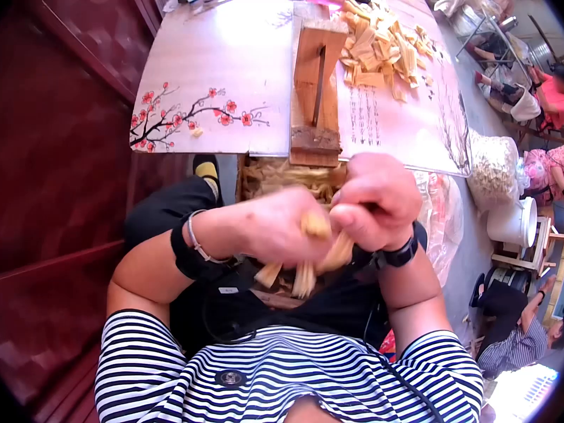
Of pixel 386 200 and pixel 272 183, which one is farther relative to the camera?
pixel 272 183

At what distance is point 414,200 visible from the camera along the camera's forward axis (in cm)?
14.6

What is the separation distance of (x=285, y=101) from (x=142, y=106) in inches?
8.18

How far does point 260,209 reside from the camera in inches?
7.20

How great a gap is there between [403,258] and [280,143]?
0.21 meters

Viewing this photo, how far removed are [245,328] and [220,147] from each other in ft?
1.03

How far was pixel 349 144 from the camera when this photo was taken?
0.27 m

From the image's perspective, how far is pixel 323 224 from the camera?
0.18 metres

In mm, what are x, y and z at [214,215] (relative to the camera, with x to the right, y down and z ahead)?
(-63, 4, 196)

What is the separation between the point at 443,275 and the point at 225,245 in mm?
720

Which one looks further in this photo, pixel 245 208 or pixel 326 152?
pixel 326 152

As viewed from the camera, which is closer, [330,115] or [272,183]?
[330,115]

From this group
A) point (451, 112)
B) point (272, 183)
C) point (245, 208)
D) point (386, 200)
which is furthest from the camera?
point (272, 183)

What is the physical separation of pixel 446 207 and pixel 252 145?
0.60m

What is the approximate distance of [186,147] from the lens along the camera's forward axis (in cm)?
24.9

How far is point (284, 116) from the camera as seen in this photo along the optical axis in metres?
0.26

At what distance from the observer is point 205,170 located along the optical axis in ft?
2.13

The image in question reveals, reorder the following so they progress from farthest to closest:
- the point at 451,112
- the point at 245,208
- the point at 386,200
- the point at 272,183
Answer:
1. the point at 272,183
2. the point at 451,112
3. the point at 245,208
4. the point at 386,200

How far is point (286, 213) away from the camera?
0.585 ft

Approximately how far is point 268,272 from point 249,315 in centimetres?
23.6

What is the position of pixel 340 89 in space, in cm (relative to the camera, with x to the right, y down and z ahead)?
(8.5, -17.3, 26.5)

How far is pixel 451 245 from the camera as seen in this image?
1.767 feet

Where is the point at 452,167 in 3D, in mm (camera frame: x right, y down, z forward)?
(315, -74, 300)
